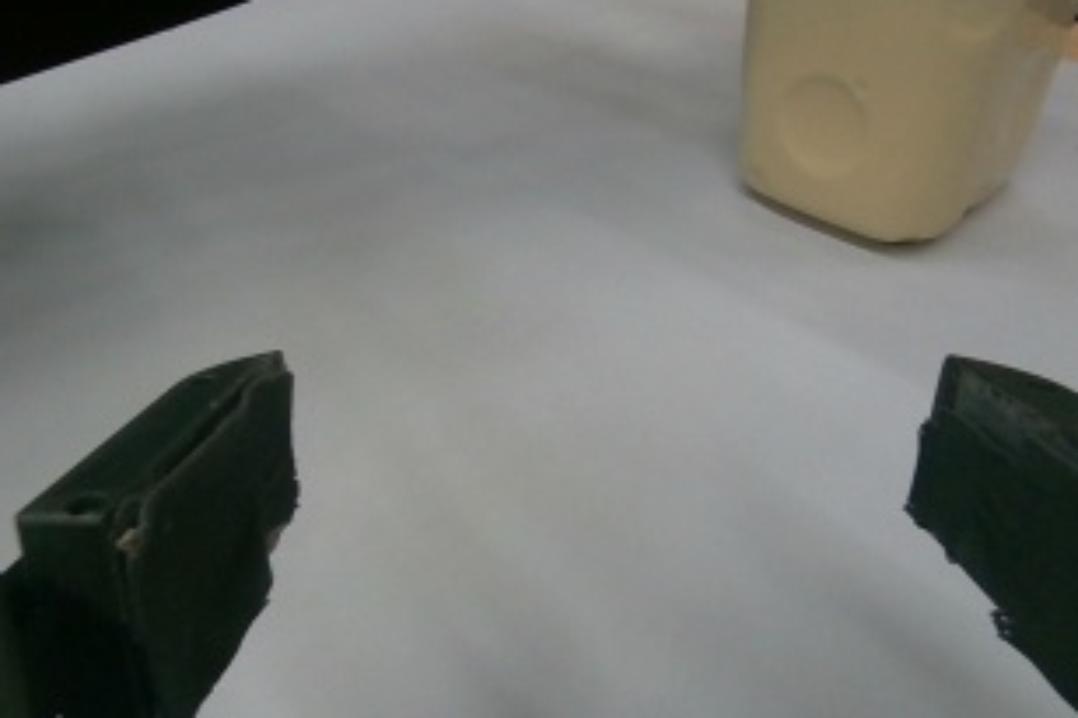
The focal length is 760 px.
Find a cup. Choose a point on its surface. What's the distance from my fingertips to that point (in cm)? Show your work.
Where the fingertips would meet: at (587, 397), depth ≈ 11.2 cm
Cup: at (908, 26), depth ≈ 20.7 cm
Forward = object depth - fingertip depth = 20.7 - 11.2 = 9.5 cm
Right of the fingertips ≈ 9.6 cm
Down from the fingertips ≈ -9.6 cm
Total distance = √(forward² + right² + down²) = √(9.5² + 9.6² + (-9.6)²) = 16.6 cm
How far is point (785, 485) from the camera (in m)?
0.197
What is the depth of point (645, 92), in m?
0.365
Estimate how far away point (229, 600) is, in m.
0.077
